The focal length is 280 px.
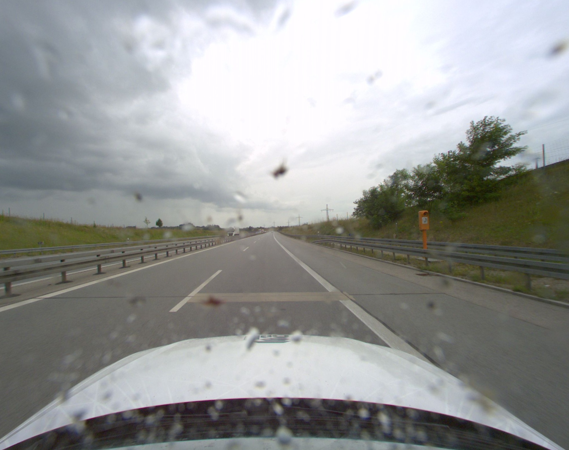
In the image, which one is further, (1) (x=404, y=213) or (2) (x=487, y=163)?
(1) (x=404, y=213)

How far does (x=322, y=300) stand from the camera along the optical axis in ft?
20.2

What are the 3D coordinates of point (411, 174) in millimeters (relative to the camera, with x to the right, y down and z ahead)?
(10515, -4182, 24159)

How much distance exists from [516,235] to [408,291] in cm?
784

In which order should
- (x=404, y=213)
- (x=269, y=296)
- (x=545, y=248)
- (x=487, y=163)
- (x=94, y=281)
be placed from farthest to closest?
(x=404, y=213) → (x=487, y=163) → (x=545, y=248) → (x=94, y=281) → (x=269, y=296)

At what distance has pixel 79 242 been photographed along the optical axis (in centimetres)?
3246

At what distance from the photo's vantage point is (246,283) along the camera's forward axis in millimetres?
8047

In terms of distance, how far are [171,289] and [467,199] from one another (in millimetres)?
19493

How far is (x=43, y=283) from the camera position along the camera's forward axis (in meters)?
9.00

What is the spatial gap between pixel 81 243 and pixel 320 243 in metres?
29.2

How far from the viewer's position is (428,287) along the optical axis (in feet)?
24.9

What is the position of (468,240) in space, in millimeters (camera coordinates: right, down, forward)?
(8630, 717, 13828)

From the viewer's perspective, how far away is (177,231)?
72.9m

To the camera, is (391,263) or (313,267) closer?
(313,267)

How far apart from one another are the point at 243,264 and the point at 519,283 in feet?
31.7

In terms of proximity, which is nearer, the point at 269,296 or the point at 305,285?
the point at 269,296

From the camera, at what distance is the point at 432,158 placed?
22.2 meters

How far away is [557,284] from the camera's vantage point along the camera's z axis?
7.08 metres

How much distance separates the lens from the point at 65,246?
85.5 ft

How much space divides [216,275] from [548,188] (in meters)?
16.1

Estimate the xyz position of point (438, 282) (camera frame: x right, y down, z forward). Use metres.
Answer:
(4.42, 1.65, 8.35)

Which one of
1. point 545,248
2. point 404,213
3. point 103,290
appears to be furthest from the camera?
point 404,213

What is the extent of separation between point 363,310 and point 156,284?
594 centimetres
